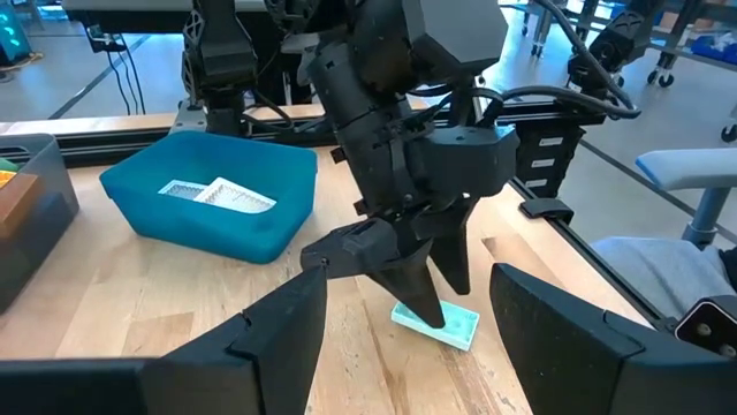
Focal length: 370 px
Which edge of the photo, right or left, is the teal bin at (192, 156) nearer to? Left.
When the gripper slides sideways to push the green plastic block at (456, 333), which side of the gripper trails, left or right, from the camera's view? Left.
